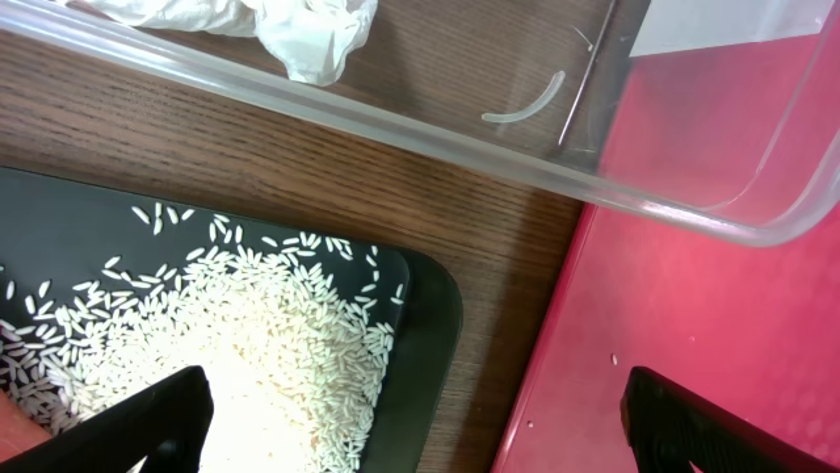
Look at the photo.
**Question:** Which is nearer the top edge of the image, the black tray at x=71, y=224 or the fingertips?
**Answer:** The black tray at x=71, y=224.

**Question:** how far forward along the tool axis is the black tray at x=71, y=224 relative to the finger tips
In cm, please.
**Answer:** About 6.2 centimeters.

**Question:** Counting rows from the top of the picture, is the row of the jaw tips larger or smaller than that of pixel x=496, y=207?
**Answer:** Larger.

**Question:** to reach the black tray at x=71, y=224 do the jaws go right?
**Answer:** Nope.

